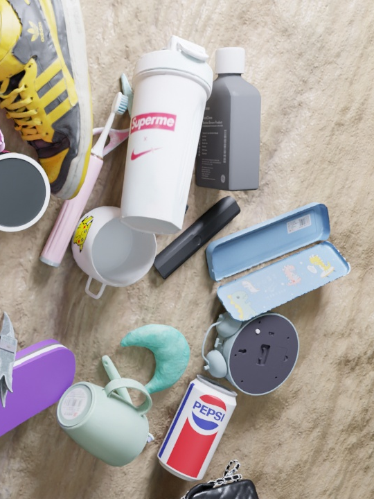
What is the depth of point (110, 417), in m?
0.76
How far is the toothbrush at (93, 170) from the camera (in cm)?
76.2
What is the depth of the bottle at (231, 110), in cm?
80.7
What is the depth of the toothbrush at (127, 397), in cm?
86.8
